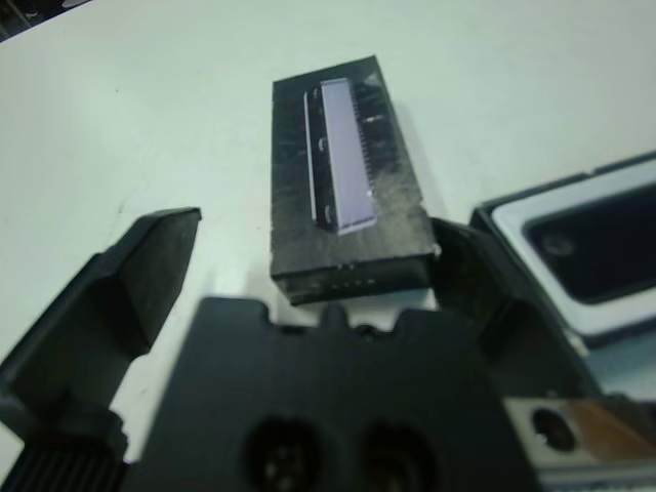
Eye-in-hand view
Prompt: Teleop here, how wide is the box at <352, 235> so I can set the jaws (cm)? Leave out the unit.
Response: 5.7

